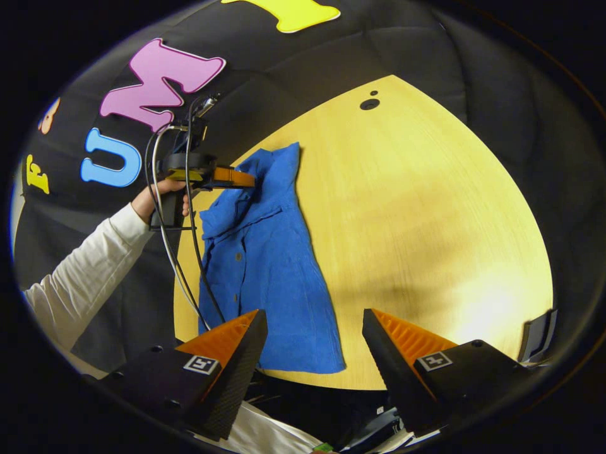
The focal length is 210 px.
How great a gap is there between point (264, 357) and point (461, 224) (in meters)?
0.434

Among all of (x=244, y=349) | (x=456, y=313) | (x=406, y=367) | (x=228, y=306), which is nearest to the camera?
(x=406, y=367)

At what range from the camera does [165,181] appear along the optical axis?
0.908 feet

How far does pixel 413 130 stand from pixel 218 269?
1.966 feet

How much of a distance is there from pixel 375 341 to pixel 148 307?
4.693 ft

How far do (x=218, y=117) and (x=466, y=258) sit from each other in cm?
70.0

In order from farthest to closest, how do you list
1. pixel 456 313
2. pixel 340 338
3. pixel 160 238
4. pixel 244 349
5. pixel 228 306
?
pixel 160 238
pixel 228 306
pixel 340 338
pixel 456 313
pixel 244 349

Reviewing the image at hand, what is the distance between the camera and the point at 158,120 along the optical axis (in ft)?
1.339

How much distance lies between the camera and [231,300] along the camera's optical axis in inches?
16.80

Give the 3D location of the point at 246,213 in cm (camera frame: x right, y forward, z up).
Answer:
(-14.5, 50.3, 4.0)

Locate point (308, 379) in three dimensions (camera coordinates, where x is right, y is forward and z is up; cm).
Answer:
(1.0, 25.6, -30.3)

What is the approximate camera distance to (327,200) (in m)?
0.377

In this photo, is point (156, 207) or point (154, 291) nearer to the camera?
point (156, 207)

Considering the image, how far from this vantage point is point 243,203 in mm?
522

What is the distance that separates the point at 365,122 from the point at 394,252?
0.340 metres

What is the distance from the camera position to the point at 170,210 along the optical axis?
29.1 centimetres

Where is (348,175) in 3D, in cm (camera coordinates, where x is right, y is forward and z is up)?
(8.8, 36.8, 11.2)

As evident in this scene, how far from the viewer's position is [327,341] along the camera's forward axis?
266 mm

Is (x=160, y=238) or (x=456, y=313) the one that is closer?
(x=456, y=313)

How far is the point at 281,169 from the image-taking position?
18.05 inches

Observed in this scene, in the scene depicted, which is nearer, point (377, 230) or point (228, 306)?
point (377, 230)

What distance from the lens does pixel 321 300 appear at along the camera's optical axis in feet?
0.990

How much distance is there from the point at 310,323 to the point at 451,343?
0.846 ft
